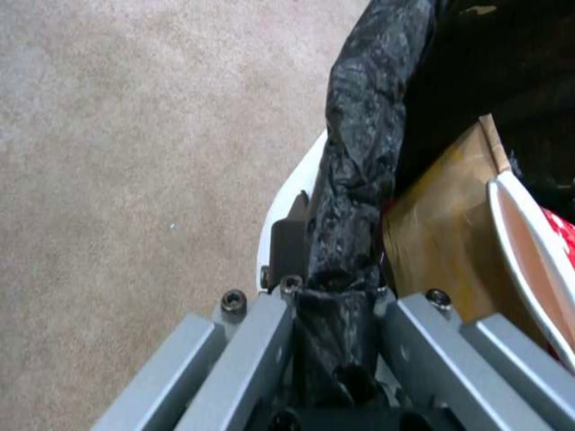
By my estimate, point 85,151 is 49.4 cm from the camera.
The distance between the lens and point 77,109 is 51.7 cm.
Checking point 112,150 against point 144,382, the farther from the camera turns out to be point 112,150.
